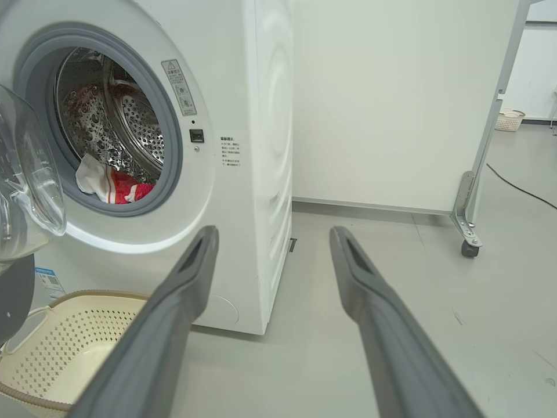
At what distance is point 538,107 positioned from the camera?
8.704 feet

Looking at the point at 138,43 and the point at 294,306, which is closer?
the point at 138,43

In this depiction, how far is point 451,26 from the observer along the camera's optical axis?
79.6 cm

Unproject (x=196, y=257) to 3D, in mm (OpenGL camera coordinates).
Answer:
(-28, -16, -95)

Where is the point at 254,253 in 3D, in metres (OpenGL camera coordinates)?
(-0.045, -0.080, -0.521)

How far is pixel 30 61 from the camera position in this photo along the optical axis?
0.453 meters

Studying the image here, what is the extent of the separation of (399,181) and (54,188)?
99.1 cm

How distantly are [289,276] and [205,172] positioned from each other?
0.494 metres

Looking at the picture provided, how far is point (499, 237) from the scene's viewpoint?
3.496 feet

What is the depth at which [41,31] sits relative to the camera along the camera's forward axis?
0.426m

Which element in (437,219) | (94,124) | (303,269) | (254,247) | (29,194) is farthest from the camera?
(437,219)

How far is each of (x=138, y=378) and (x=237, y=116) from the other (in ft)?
1.293

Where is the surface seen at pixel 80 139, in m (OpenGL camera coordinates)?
(-0.442, 0.156, -0.624)

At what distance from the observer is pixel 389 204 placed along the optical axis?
109.5 centimetres

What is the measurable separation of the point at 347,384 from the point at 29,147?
0.677 meters

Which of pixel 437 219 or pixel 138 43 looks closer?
pixel 138 43

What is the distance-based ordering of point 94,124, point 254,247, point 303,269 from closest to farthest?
1. point 254,247
2. point 94,124
3. point 303,269

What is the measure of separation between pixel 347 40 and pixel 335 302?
2.424ft

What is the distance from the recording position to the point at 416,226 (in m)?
1.143

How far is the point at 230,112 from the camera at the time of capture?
41.2cm

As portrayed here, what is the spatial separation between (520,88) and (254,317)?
323.6cm

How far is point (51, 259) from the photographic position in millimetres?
628

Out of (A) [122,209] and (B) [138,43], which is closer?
(B) [138,43]
